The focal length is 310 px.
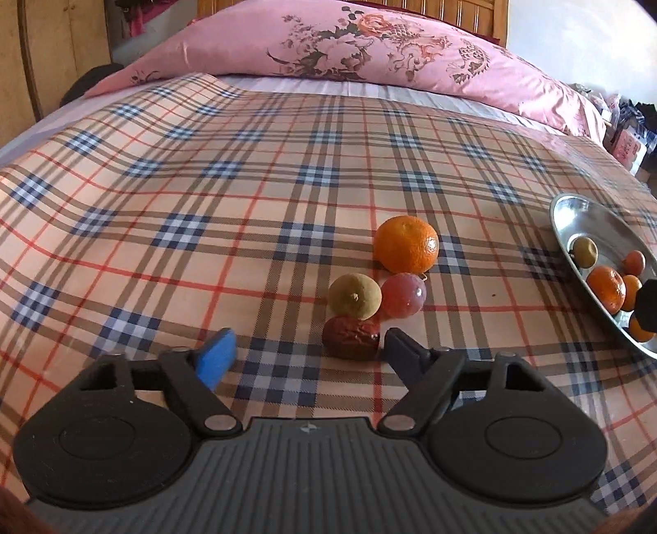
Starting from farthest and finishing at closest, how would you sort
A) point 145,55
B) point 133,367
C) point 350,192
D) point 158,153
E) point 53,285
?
point 145,55 > point 158,153 > point 350,192 > point 53,285 > point 133,367

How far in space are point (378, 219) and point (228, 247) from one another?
0.119 meters

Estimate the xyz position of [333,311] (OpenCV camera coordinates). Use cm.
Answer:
(1.1, 2.8, 16.5)

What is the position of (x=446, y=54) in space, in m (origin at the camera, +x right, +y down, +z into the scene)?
(0.343, -0.526, 0.600)

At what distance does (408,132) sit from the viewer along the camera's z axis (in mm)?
369

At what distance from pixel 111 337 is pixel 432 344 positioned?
192mm

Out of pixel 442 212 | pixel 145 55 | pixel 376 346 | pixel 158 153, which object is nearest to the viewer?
pixel 376 346

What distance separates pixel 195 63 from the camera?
617mm

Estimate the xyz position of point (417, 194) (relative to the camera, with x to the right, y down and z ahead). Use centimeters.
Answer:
(9.6, -6.0, 26.7)

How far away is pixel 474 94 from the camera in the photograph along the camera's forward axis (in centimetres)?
62.2

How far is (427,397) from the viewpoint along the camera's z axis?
0.225 feet

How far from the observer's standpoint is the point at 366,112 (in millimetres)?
413

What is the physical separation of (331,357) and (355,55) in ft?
2.271

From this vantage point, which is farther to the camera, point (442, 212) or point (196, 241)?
point (442, 212)

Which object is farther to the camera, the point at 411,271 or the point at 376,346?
the point at 411,271

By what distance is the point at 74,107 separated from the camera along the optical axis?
64.8 cm

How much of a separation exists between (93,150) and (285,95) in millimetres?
356

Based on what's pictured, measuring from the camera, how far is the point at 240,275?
0.649 ft

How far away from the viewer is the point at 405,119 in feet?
1.295

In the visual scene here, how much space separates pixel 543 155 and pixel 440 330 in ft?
1.248

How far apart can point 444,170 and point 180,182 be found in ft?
0.897

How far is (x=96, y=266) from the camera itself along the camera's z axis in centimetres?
19.3

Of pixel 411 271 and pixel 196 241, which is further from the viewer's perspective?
pixel 196 241
